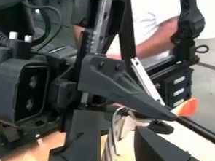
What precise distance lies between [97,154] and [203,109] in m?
1.884

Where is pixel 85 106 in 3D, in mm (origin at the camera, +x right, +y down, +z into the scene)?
(-20, 24, 210)

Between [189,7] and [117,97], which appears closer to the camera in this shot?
[117,97]

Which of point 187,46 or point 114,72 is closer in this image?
point 114,72

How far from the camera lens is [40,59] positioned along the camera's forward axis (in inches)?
7.97

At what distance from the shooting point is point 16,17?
9.45 inches

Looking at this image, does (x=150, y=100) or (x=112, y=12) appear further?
(x=112, y=12)

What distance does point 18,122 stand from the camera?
17.4cm

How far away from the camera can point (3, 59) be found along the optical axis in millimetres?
172

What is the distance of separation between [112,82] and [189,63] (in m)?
0.672

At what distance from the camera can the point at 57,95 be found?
0.198 meters

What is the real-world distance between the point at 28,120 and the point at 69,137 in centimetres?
3.8

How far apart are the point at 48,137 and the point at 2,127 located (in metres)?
0.114

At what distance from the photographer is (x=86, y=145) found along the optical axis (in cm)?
8.4

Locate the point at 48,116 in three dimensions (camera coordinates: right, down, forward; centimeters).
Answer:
(-5.3, 3.2, 20.6)

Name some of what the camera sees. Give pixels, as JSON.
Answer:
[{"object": "seated person", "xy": [149, 11]}]

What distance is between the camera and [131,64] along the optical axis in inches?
26.16

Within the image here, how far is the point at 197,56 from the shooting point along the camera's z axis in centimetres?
82.4
